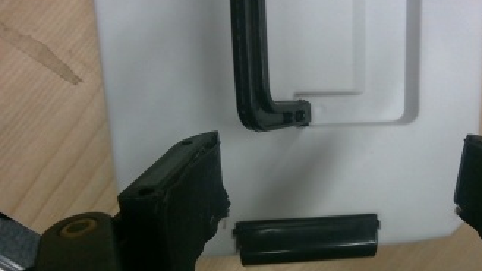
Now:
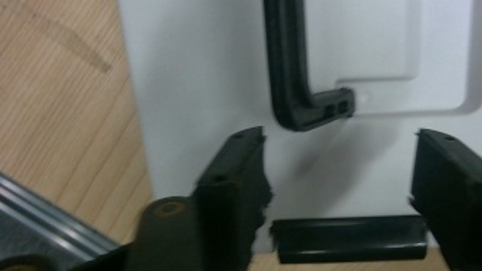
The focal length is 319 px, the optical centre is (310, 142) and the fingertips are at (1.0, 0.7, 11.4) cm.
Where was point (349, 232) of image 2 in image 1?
[307, 232]
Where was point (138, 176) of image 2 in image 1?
[103, 185]
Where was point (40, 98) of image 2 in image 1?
[4, 108]
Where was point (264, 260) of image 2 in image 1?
[227, 262]
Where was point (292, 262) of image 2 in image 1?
[253, 264]
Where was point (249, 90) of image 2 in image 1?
[217, 99]
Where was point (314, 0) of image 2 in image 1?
[274, 24]
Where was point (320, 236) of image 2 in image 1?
[280, 237]
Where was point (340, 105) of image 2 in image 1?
[297, 114]
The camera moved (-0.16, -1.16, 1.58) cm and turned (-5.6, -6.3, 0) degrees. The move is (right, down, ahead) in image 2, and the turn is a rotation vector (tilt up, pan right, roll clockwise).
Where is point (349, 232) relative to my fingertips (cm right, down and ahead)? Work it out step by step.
In image 1: (307, 232)
Lens distortion: small
Without the rotation = (307, 232) rotated by (5.6, 6.3, 0) degrees = (342, 199)
Shift in y = 199 - 232 = -33 px
Pixels from centre = 199 - 142 = 57 px
Depth = (focal length * move down - pixels from centre * move ahead) / shift = (319 * (-1.16) - 57 * 1.58) / (-33) = (-370.04 - 90.06) / (-33) = -460.1 / (-33) = 13.9 cm
Right of the camera = (x - centre x) * depth / focal length = (349 - 310) * 13.9 / 319 = 1.7 cm
Down from the camera = (y - centre y) * depth / focal length = (232 - 142) * 13.9 / 319 = 3.9 cm
Offset = (right, down, depth) - fingertips = (1.7, 3.9, 13.9) - (1.0, 0.7, 11.4) = (0.7, 3.2, 2.5) cm
Between the fingers? no
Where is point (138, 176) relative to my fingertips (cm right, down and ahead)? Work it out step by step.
In image 1: (103, 185)
Lens distortion: small
Without the rotation = (103, 185) rotated by (5.6, 6.3, 0) degrees = (151, 152)
Shift in y = 152 - 176 = -24 px
Pixels from centre = 152 - 142 = 10 px
Depth = (focal length * move down - pixels from centre * move ahead) / shift = (319 * (-1.16) - 10 * 1.58) / (-24) = (-370.04 - 15.8) / (-24) = -385.84 / (-24) = 16.1 cm
Right of the camera = (x - centre x) * depth / focal length = (138 - 310) * 16.1 / 319 = -8.7 cm
Down from the camera = (y - centre y) * depth / focal length = (176 - 142) * 16.1 / 319 = 1.7 cm
Offset = (right, down, depth) - fingertips = (-8.7, 1.7, 16.1) - (1.0, 0.7, 11.4) = (-9.7, 1.0, 4.7) cm
Between the fingers? no
